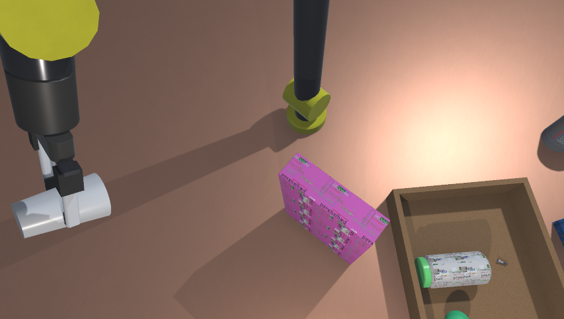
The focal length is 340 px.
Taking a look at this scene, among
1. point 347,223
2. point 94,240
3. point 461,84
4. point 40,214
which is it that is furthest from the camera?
point 461,84

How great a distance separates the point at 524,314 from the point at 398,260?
10.67 inches

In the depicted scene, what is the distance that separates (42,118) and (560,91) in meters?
1.169

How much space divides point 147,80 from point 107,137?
0.210 meters

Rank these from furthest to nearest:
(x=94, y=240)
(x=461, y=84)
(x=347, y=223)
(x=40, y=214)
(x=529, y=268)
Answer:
(x=461, y=84), (x=94, y=240), (x=529, y=268), (x=347, y=223), (x=40, y=214)

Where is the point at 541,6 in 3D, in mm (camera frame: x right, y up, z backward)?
(797, 470, -1046)

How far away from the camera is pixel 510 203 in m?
0.811

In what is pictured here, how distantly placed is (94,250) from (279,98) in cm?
62.1

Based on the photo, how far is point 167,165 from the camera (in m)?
0.913

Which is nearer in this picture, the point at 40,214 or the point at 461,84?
the point at 40,214

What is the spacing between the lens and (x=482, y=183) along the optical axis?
2.506ft

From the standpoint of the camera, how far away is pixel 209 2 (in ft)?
3.742

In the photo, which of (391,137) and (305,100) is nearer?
(305,100)

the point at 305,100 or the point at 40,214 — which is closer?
the point at 40,214

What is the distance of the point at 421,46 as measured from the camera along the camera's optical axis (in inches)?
40.00

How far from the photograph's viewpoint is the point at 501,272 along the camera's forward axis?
29.73 inches

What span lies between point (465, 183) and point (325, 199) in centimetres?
39.3

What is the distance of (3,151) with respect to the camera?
3.155 ft

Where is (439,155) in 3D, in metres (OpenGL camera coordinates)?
(0.407, 0.009, -0.875)

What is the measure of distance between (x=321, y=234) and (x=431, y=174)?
33.9cm

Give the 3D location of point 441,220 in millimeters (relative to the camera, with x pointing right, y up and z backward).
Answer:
(379, -145, -808)

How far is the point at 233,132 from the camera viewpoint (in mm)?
940

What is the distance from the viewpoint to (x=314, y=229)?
0.751 meters
